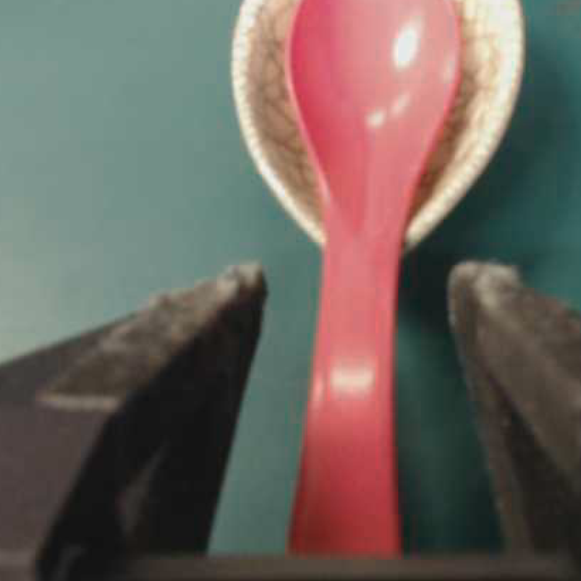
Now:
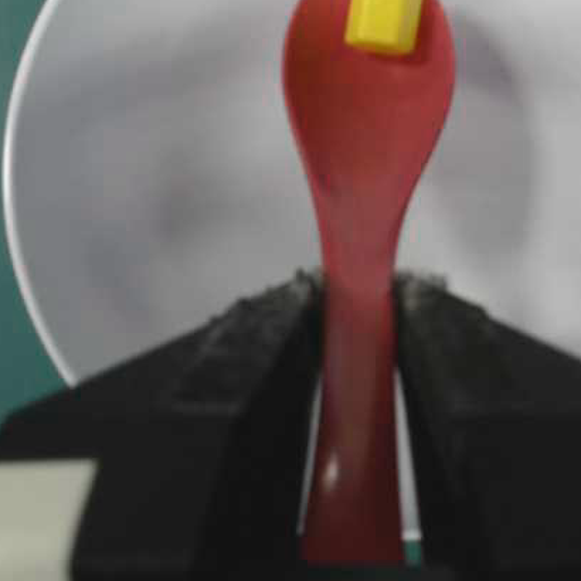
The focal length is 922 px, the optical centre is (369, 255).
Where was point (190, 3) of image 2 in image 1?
out of view
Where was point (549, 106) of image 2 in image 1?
out of view
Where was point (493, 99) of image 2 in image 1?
out of view
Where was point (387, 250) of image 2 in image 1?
moved
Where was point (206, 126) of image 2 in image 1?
out of view
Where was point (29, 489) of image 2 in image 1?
out of view
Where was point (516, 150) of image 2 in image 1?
out of view
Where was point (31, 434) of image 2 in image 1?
on the gripper
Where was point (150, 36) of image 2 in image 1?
out of view
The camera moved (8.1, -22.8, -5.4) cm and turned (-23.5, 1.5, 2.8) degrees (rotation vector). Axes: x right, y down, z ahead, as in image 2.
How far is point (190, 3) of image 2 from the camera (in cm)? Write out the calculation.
Same point in image 1: out of view, so can't triangulate
Depth ≈ 22.1 cm
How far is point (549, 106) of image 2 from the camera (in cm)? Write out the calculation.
Same point in image 1: out of view, so can't triangulate
Depth ≈ 23.4 cm
